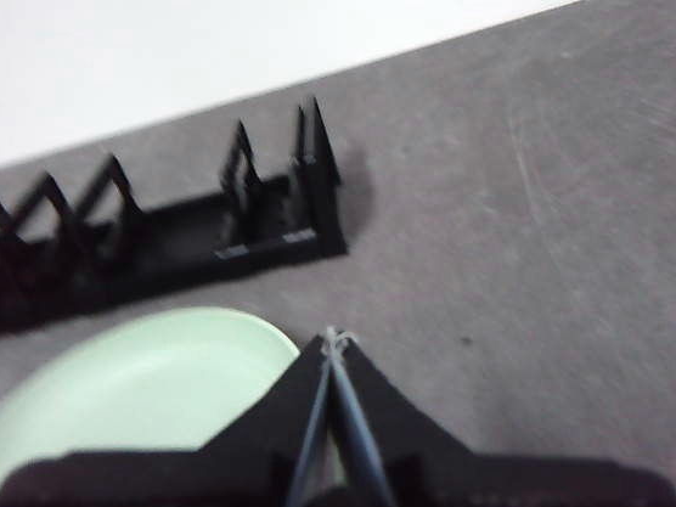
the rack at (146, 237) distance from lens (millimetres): 476
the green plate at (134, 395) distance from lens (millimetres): 333
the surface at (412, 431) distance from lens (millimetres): 87
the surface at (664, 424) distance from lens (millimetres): 231
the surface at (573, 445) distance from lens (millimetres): 234
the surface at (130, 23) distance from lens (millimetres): 680
